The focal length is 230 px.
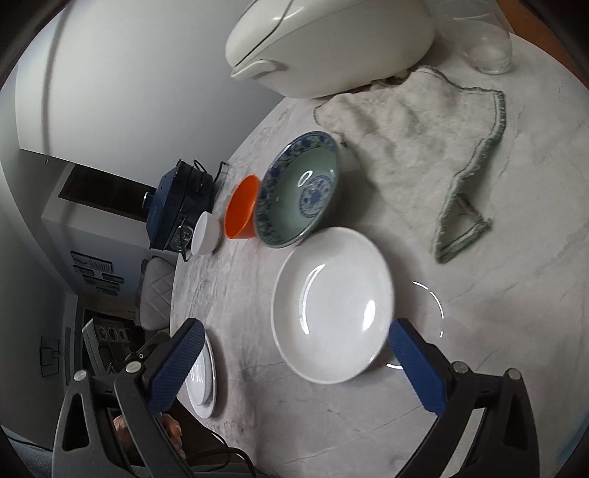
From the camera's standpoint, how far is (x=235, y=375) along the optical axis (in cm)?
35.0

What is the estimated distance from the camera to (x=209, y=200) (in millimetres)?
646

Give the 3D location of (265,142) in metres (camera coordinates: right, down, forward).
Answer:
(-0.070, -0.261, 0.474)

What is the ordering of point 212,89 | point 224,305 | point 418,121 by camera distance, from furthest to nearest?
point 212,89 > point 224,305 > point 418,121

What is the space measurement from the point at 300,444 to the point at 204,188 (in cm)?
67.1

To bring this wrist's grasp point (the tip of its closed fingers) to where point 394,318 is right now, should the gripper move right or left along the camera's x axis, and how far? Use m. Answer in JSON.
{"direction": "right", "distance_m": 0.084}

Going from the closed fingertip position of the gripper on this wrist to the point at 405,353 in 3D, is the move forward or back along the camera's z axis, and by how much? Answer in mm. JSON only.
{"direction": "back", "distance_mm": 37}

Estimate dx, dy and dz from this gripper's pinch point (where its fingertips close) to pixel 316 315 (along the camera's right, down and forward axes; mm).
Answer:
(21, 31, 118)

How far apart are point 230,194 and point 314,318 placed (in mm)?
431

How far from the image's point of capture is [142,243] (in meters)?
2.047

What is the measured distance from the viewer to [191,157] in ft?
3.583

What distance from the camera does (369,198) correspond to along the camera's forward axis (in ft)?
0.738

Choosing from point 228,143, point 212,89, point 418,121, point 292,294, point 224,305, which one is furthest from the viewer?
point 228,143

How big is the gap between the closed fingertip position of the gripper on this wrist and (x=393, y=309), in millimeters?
84

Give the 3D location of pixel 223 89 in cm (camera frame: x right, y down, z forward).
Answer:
(-31.2, -71.1, 74.1)

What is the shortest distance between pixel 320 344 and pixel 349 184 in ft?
0.607

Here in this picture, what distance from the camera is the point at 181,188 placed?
1.903 feet

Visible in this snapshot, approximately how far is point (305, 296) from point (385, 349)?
11.8 centimetres

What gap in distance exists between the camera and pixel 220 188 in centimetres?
64.9

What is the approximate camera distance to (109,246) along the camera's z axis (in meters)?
1.946

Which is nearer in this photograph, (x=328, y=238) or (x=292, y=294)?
(x=328, y=238)

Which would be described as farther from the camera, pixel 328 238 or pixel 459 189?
pixel 328 238

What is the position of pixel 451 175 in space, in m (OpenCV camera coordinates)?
(0.117, -0.060, 0.132)

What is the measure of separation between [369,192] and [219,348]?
0.397m

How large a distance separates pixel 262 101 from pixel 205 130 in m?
0.333

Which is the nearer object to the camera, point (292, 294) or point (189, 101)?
point (292, 294)

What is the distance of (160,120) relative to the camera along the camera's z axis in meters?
0.831
